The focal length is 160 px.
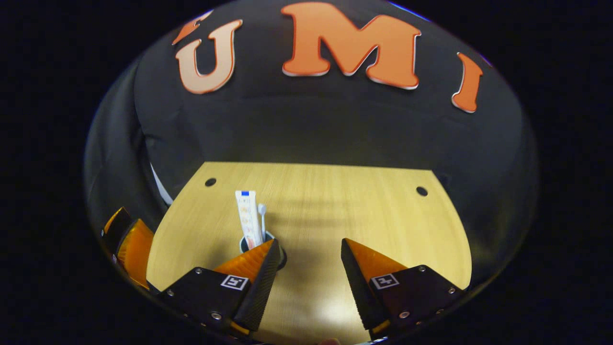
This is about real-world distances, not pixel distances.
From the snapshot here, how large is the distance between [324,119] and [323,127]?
0.030 metres

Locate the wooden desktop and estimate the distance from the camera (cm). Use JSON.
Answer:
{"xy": [345, 201], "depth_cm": 44.5}

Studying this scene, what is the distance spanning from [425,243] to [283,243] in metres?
0.401

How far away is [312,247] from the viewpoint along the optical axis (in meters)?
0.334

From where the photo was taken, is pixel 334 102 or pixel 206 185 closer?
pixel 334 102

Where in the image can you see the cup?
(244, 246)

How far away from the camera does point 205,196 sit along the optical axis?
0.458 meters

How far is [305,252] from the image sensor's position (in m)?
0.324

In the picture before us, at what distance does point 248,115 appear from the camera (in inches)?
16.57

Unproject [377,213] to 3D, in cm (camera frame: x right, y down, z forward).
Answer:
(20.3, 12.3, 40.1)

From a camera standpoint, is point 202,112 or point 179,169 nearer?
point 202,112

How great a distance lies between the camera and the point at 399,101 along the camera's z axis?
0.324 meters

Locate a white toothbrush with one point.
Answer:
[262,221]

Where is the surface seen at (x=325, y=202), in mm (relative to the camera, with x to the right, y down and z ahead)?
(53, 87, 442)

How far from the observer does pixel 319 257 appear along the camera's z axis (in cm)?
31.4

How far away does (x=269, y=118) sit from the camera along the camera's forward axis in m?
0.429

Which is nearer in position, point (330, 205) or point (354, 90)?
point (354, 90)

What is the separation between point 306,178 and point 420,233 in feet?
1.408

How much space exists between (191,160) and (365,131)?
76.8 cm

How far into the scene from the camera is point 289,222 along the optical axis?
0.393 metres
